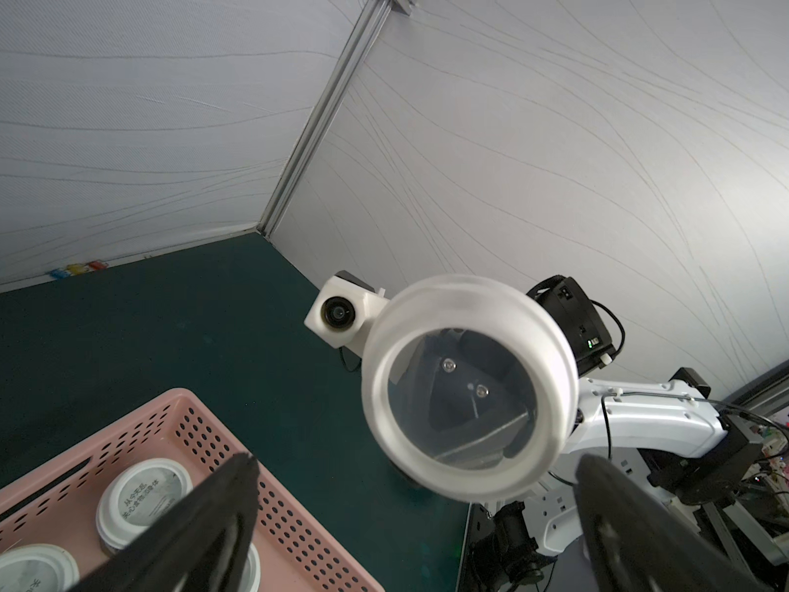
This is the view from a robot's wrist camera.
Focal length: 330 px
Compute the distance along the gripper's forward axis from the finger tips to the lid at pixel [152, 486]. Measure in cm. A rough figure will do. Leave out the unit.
14
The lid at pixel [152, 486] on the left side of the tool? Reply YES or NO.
YES
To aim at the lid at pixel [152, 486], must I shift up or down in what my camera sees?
down
